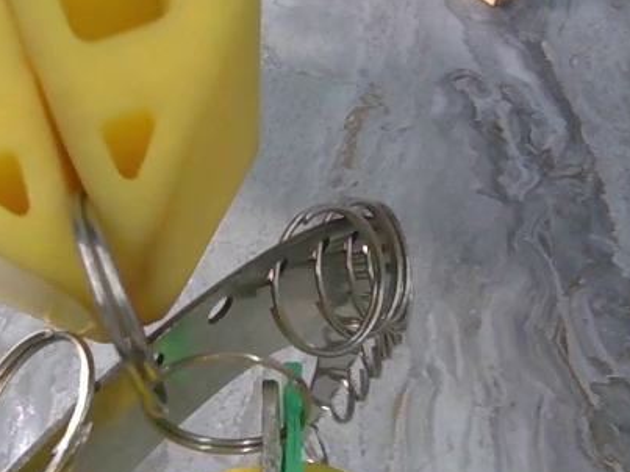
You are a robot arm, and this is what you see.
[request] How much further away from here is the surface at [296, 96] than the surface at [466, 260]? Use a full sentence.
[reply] The depth of the surface at [296, 96] exceeds that of the surface at [466, 260] by 6.3cm.
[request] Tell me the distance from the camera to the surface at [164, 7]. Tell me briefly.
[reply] From the lens, the surface at [164, 7] is about 6.2cm away.
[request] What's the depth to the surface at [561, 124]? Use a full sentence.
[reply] Relative to the camera, the surface at [561, 124] sits at a depth of 35.8cm.
